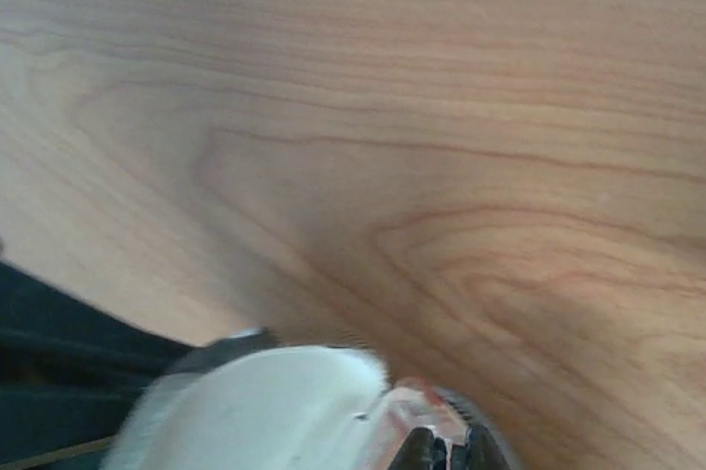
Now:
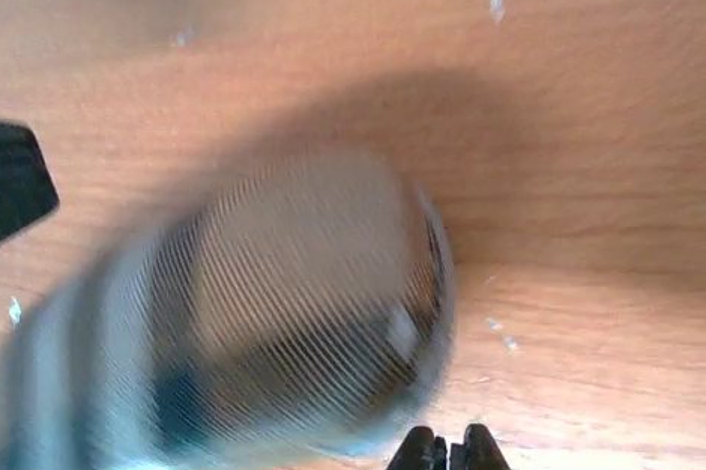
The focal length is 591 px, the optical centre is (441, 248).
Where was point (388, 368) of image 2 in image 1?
moved
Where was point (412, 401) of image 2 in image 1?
moved
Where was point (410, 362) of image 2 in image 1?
moved
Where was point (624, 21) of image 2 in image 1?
out of view
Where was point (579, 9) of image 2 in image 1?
out of view
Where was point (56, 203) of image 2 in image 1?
moved
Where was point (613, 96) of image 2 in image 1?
out of view
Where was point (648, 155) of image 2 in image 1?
out of view
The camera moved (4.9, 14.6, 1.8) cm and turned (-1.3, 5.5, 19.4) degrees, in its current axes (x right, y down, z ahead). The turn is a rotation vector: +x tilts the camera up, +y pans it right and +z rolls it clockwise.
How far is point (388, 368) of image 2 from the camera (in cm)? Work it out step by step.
Match in image 1: it moved, so can't triangulate
Estimated depth ~ 10.1 cm
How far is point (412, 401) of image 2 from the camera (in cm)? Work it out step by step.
Match in image 1: it moved, so can't triangulate
Estimated depth ~ 10.6 cm
